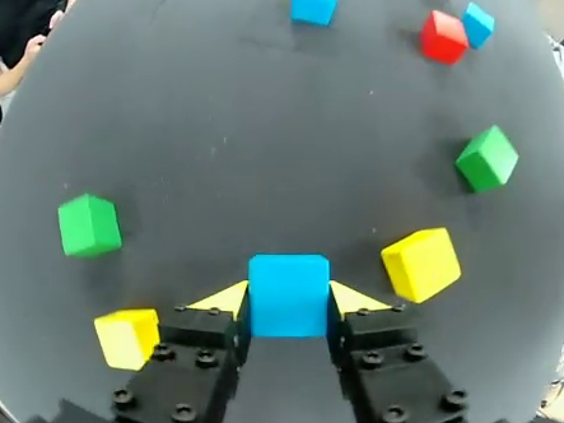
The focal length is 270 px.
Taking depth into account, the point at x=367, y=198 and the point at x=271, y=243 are 63 millimeters apart.
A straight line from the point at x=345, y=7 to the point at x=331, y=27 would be 34 millimeters long.
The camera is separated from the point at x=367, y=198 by 156 millimeters.
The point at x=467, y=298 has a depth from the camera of 146 millimeters.
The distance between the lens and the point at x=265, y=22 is 175 millimeters.
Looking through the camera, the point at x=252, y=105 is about 165 millimeters away.
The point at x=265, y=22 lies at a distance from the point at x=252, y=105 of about 81 millimeters.
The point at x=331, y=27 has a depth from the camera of 173 millimeters.
